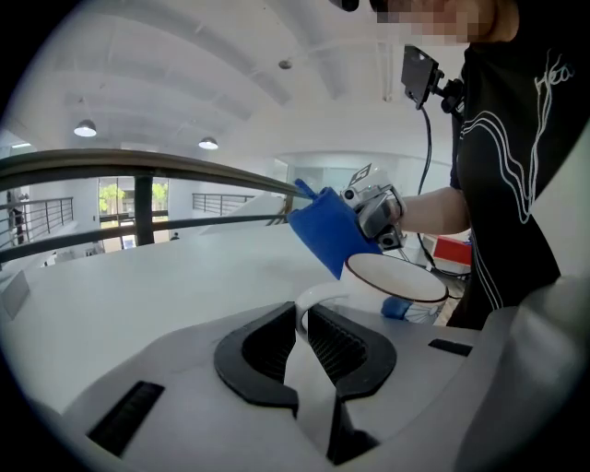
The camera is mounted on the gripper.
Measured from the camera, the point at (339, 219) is 12cm away.
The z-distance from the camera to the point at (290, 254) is 38cm.
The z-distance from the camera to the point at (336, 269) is 14cm.
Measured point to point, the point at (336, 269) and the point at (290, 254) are 25cm apart.
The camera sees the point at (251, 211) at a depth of 265cm.
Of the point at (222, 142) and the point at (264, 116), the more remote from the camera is the point at (222, 142).
